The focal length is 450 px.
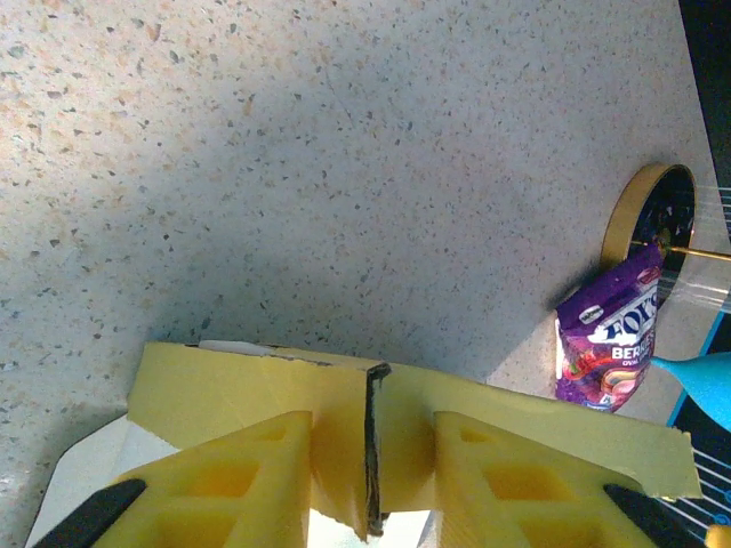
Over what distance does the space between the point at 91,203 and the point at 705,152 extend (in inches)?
23.15

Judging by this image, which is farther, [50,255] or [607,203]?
[607,203]

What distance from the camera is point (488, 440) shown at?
0.250 ft

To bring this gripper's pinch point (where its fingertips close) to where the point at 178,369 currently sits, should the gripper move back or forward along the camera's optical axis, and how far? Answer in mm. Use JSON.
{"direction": "forward", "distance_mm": 58}

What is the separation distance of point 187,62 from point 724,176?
60.8 cm

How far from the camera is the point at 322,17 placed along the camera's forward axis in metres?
0.191

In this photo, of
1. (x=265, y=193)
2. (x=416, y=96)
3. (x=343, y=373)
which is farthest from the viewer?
(x=416, y=96)

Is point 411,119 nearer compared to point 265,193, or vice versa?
point 265,193

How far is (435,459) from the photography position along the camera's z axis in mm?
85

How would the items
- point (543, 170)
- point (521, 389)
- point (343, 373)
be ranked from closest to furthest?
point (343, 373)
point (543, 170)
point (521, 389)

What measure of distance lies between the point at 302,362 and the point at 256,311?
0.112m

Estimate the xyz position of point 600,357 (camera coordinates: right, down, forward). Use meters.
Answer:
(0.205, 0.074, 0.386)

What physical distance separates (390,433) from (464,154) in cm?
21.0

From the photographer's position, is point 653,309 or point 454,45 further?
point 653,309

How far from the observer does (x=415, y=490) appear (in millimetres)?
86

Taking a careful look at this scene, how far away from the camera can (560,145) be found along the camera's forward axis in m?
0.319

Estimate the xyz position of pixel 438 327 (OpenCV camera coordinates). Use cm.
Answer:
(4.7, 3.5, 28.6)

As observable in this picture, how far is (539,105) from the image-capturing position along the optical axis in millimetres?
294

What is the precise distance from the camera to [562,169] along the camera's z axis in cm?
32.8

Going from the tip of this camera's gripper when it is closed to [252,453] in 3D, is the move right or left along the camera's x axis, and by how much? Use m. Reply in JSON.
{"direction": "left", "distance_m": 0.019}

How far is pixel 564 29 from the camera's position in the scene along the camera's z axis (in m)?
0.290

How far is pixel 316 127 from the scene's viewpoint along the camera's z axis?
202 mm

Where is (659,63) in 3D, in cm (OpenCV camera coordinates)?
(25.2, -18.0, 37.7)

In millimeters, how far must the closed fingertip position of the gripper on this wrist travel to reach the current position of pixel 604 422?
111

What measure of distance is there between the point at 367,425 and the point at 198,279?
0.128 m

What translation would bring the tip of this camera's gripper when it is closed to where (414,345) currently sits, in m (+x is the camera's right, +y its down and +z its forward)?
(0.029, 0.010, 0.184)

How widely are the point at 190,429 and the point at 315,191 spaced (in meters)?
0.118
